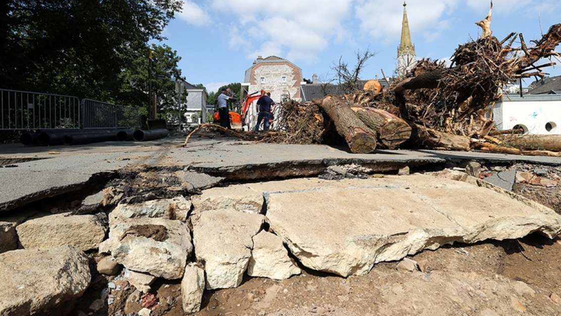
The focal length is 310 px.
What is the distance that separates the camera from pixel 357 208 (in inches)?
115

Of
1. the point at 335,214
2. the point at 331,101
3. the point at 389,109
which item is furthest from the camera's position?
the point at 389,109

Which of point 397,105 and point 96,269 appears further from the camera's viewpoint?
point 397,105

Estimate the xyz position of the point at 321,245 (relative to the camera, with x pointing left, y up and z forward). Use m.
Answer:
(-0.31, -0.66, 2.34)

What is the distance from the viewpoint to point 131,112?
13702mm

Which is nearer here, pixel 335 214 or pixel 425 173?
pixel 335 214

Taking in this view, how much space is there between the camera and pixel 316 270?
2364mm

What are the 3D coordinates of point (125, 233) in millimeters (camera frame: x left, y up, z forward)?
(1152, -556, 2301)

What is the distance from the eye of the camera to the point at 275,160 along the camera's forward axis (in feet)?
12.7

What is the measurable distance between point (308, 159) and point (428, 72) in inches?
156

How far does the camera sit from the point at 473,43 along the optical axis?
255 inches

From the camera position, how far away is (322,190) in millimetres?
3280

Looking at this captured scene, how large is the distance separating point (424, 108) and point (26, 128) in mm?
9307

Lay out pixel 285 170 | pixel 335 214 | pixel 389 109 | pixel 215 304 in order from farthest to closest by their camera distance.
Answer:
pixel 389 109 → pixel 285 170 → pixel 335 214 → pixel 215 304

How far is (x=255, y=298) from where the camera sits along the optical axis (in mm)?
2238

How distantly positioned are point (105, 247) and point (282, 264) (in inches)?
53.2

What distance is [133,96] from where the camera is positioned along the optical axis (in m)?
20.0

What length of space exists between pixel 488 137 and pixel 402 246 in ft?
19.2

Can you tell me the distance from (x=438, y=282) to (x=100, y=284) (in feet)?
8.23

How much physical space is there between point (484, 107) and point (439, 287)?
6.22 m

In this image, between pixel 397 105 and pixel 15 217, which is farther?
pixel 397 105

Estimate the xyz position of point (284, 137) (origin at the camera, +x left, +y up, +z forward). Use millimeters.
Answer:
(-94, 527, 7973)

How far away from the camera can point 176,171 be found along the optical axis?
10.8ft
